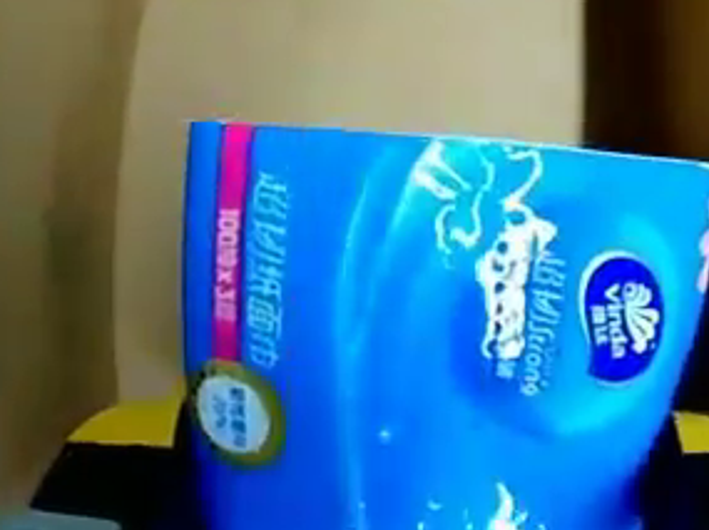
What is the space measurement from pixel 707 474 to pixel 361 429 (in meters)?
0.060

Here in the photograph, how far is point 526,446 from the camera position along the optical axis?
3.16 inches

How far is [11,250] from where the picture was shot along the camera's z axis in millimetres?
92

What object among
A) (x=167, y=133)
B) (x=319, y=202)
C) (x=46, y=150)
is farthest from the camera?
(x=167, y=133)

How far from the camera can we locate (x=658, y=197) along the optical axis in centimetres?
7.4

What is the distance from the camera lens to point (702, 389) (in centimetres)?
9.2

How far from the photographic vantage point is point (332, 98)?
0.131 meters

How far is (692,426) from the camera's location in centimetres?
8.3

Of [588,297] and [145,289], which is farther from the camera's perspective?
[145,289]

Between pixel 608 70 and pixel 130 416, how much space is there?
0.144 metres

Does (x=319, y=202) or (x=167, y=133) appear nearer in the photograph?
(x=319, y=202)

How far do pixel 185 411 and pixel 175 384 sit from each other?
0.048m

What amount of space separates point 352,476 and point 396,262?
0.037 metres

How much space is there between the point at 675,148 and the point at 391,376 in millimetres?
86

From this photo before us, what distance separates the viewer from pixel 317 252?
0.077 meters

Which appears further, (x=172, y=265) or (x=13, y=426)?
(x=172, y=265)

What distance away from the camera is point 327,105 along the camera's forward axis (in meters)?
0.131

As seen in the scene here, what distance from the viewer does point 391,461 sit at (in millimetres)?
81

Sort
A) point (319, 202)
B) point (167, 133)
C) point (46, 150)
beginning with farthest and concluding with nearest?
point (167, 133) > point (46, 150) > point (319, 202)

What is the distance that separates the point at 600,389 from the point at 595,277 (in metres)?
0.019

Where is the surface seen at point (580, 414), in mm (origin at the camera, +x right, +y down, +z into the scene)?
(36, 26, 79)

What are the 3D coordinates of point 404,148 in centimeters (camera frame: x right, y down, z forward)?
(0.7, -1.7, 7.3)

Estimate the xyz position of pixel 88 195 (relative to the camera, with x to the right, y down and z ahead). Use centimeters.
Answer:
(-6.9, -1.5, 12.2)
